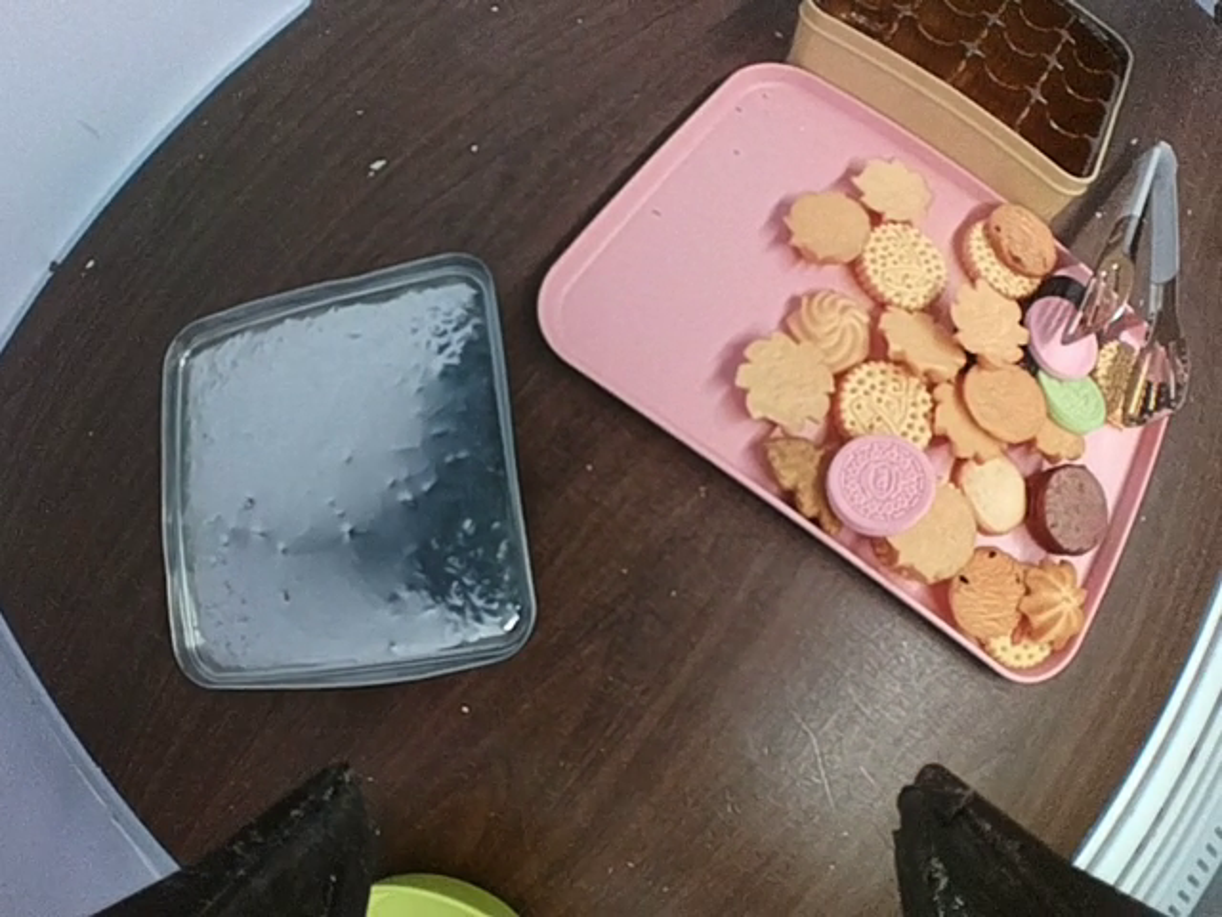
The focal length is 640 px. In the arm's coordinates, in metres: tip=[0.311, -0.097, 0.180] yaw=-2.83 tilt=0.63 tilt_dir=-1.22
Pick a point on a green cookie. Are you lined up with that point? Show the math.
Green cookie: pixel (1075, 400)
Where the gripper would land, going straight down: (644, 687)
Gap right in the picture ≈ 0.213 m
Gap up in the picture ≈ 0.126 m
Picture right, in the arm's axes = (cos(yaw), sin(yaw)) = (cos(-2.83), sin(-2.83)) = (-0.952, -0.307)
Picture up, in the arm's axes = (-sin(yaw), cos(yaw)) = (0.307, -0.952)
Move = gap right × picture right + gap up × picture up = 0.213 × (-0.952, -0.307) + 0.126 × (0.307, -0.952) = (-0.164, -0.185) m
Goal = tip + move = (0.311, -0.097) + (-0.164, -0.185) = (0.147, -0.282) m
Distance to move = √((-0.164)² + (-0.185)²) = 0.247 m
Lined up (within 0.02 m)? 0.247 ≥ 0.02, so no
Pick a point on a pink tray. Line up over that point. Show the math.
Pink tray: pixel (684, 272)
Where the gripper would land, going straight down: (644, 687)
Gap right in the picture ≈ 0.017 m
Gap up in the picture ≈ 0.187 m
Picture right, in the arm's axes = (cos(yaw), sin(yaw)) = (cos(-2.83), sin(-2.83)) = (-0.952, -0.307)
Picture up, in the arm's axes = (-sin(yaw), cos(yaw)) = (0.307, -0.952)
Move = gap right × picture right + gap up × picture up = 0.017 × (-0.952, -0.307) + 0.187 × (0.307, -0.952) = (0.041, -0.183) m
Goal = tip + move = (0.311, -0.097) + (0.041, -0.183) = (0.352, -0.280) m
Distance to move = √(0.041² + (-0.183)²) = 0.188 m
Already lined up (within 0.02 m)? 0.188 ≥ 0.02, so no
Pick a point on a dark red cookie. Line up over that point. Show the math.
Dark red cookie: pixel (1066, 505)
Where the gripper would land, going straight down: (644, 687)
Gap right in the picture ≈ 0.198 m
Gap up in the picture ≈ 0.075 m
Picture right, in the arm's axes = (cos(yaw), sin(yaw)) = (cos(-2.83), sin(-2.83)) = (-0.952, -0.307)
Picture up, in the arm's axes = (-sin(yaw), cos(yaw)) = (0.307, -0.952)
Move = gap right × picture right + gap up × picture up = 0.198 × (-0.952, -0.307) + 0.075 × (0.307, -0.952) = (-0.165, -0.132) m
Goal = tip + move = (0.311, -0.097) + (-0.165, -0.132) = (0.146, -0.229) m
Distance to move = √((-0.165)² + (-0.132)²) = 0.211 m
Already lined up (within 0.02 m)? 0.211 ≥ 0.02, so no
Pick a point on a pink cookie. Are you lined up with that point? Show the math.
Pink cookie: pixel (881, 478)
Where the gripper would land, going straight down: (644, 687)
Gap right in the picture ≈ 0.095 m
Gap up in the picture ≈ 0.084 m
Picture right, in the arm's axes = (cos(yaw), sin(yaw)) = (cos(-2.83), sin(-2.83)) = (-0.952, -0.307)
Picture up, in the arm's axes = (-sin(yaw), cos(yaw)) = (0.307, -0.952)
Move = gap right × picture right + gap up × picture up = 0.095 × (-0.952, -0.307) + 0.084 × (0.307, -0.952) = (-0.065, -0.109) m
Goal = tip + move = (0.311, -0.097) + (-0.065, -0.109) = (0.246, -0.206) m
Distance to move = √((-0.065)² + (-0.109)²) = 0.127 m
Lined up (within 0.02 m)? 0.127 ≥ 0.02, so no
